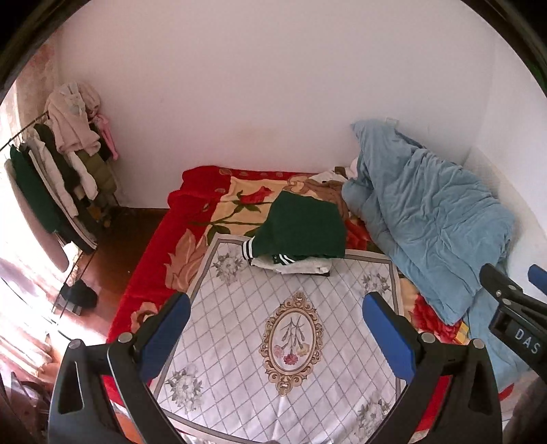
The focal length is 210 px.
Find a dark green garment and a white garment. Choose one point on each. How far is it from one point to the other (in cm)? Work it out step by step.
Dark green garment: pixel (303, 227), depth ≈ 70.6 cm
White garment: pixel (310, 265), depth ≈ 71.9 cm
Offset in the image plane ≈ 13.8 cm
Depth offset = 71.9 - 70.6 = 1.3 cm
Straight-line distance = √(offset in the image plane² + depth offset²) = √(13.8² + 1.3²) = 13.9 cm
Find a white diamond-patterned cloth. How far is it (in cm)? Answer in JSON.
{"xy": [221, 340], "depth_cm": 60.3}
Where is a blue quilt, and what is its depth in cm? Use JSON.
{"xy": [426, 210], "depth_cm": 68.6}
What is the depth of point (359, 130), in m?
0.919
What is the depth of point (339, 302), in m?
0.686
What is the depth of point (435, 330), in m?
0.549
